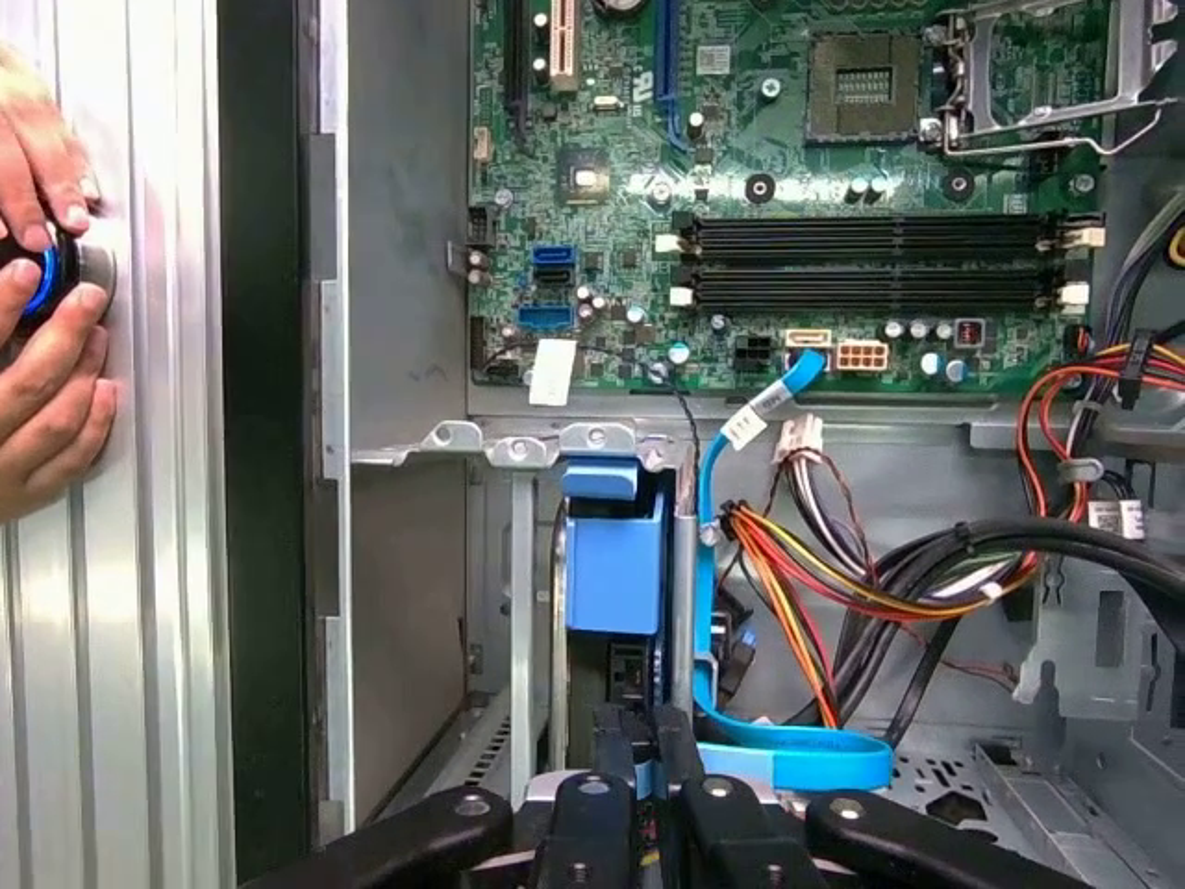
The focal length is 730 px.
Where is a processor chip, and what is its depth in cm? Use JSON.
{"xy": [865, 75], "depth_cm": 28.1}
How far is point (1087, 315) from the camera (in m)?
0.276
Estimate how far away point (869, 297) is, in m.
0.282
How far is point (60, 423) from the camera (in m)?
0.337
